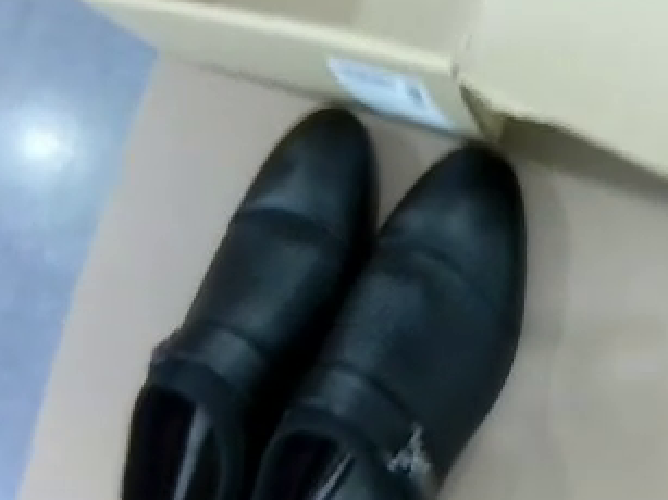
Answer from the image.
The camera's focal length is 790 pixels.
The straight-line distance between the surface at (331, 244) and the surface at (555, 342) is 5.1 inches.
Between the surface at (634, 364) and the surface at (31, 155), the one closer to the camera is the surface at (634, 364).
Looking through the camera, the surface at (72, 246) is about 65.1 inches away.
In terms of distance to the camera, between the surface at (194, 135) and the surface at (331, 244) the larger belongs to the surface at (194, 135).
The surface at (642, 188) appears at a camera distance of 15.7 inches.
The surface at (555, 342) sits 16.0 inches from the camera.
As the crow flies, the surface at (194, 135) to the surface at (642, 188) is 10.8 inches.
